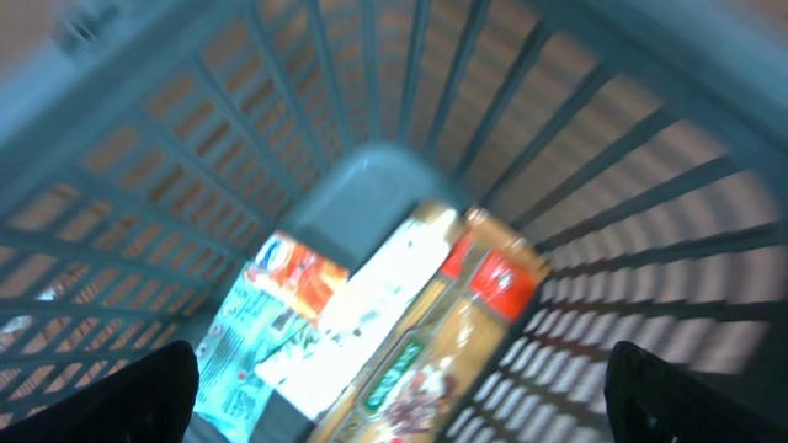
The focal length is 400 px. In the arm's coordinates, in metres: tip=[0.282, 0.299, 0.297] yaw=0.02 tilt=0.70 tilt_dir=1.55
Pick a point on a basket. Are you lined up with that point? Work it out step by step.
Basket: at (591, 160)
Where the gripper would land if lowered straight down: (382, 334)
Error right in the picture ≈ 0.120 m
Error up in the picture ≈ 0.103 m
Picture right, in the arm's axes = (cos(yaw), sin(yaw)) = (cos(0.02), sin(0.02)) = (1.000, 0.020)
Picture up, in the arm's axes = (-sin(yaw), cos(yaw)) = (-0.020, 1.000)
Move = error right × picture right + error up × picture up = 0.120 × (1.000, 0.020) + 0.103 × (-0.020, 1.000) = (0.118, 0.105) m
New position = tip + move = (0.282, 0.299) + (0.118, 0.105) = (0.400, 0.404) m
Length of the move = √(0.118² + 0.105²) = 0.158 m
Lined up (within 0.02 m)? 0.158 ≥ 0.02, so no
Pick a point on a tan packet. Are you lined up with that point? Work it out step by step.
Tan packet: at (474, 313)
Where the gripper would land if lowered straight down: (382, 334)
Error right in the picture ≈ 0.077 m
Error up in the picture ≈ 0.017 m
Picture right, in the arm's axes = (cos(yaw), sin(yaw)) = (cos(0.02), sin(0.02)) = (1.000, 0.020)
Picture up, in the arm's axes = (-sin(yaw), cos(yaw)) = (-0.020, 1.000)
Move = error right × picture right + error up × picture up = 0.077 × (1.000, 0.020) + 0.017 × (-0.020, 1.000) = (0.077, 0.019) m
New position = tip + move = (0.282, 0.299) + (0.077, 0.019) = (0.359, 0.318) m
Length of the move = √(0.077² + 0.019²) = 0.079 m
Lined up (within 0.02 m)? 0.079 ≥ 0.02, so no
